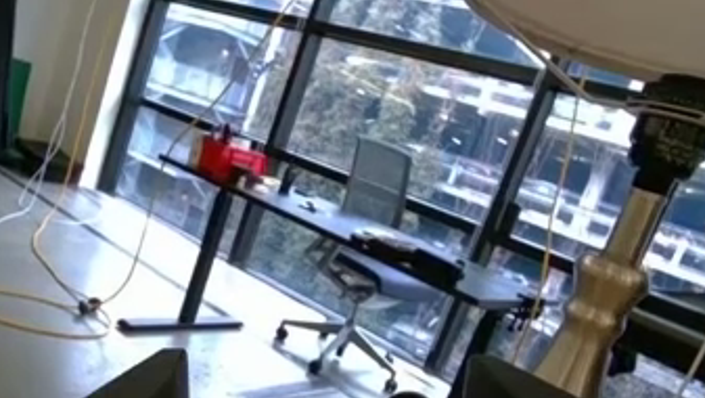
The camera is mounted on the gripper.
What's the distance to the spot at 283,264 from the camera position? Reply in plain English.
The camera's distance to the spot at 283,264 comes out to 13.6 ft.
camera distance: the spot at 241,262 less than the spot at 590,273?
No.
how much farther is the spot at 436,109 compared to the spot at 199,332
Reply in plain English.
The front-to-back separation from the spot at 199,332 back to the spot at 436,109 is 2.8 ft.
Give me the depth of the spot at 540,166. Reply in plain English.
The z-distance from the camera to the spot at 540,166 is 11.9 ft.
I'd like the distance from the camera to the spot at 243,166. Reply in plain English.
The spot at 243,166 lies at roughly 9.0 ft from the camera.
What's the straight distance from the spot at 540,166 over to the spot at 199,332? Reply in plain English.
Going straight from the spot at 540,166 to the spot at 199,332 covers 6.2 ft.
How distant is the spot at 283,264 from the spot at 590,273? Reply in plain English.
The spot at 283,264 lies at a distance from the spot at 590,273 of about 12.5 ft.
